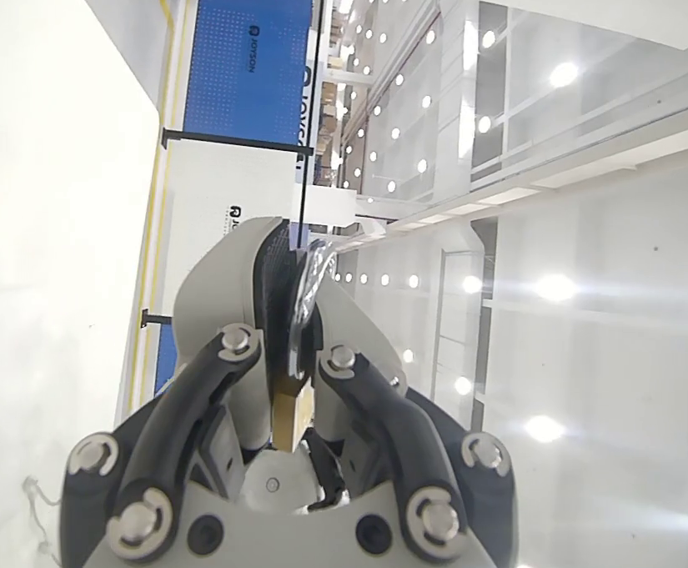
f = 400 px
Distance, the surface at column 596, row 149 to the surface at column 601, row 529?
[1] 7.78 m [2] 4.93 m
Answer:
2
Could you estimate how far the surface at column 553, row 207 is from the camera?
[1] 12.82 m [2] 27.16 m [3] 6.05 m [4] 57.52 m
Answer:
3
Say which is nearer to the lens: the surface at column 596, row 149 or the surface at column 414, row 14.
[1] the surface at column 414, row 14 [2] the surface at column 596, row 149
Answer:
2
